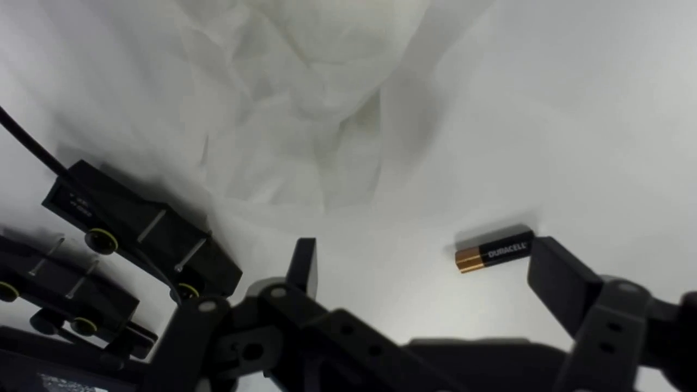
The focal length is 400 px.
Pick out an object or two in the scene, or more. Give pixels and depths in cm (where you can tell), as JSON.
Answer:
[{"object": "paper towel", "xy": [294, 125]}, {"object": "battery", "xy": [495, 252], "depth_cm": 24.7}]

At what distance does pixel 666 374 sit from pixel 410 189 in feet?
0.50

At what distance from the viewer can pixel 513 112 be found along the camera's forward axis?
208 millimetres

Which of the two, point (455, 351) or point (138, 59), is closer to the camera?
point (455, 351)

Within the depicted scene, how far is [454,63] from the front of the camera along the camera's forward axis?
199 millimetres

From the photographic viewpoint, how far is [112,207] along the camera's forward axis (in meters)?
0.26

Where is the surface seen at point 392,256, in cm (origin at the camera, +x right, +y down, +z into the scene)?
(2.9, 4.1, 28.1)

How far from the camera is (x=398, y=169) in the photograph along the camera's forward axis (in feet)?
0.79

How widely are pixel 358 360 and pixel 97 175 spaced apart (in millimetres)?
257

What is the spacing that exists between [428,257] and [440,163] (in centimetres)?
7.4

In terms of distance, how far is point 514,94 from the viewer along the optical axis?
0.20 m

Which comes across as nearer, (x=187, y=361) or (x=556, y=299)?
(x=187, y=361)

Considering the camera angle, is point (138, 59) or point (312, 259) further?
point (138, 59)

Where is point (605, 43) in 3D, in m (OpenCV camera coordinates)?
(0.116, -0.071, 0.182)

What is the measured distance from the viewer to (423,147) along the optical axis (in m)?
0.23

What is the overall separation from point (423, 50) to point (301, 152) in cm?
8.4

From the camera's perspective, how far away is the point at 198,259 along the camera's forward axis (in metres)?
0.28

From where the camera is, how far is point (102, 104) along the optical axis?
253 mm
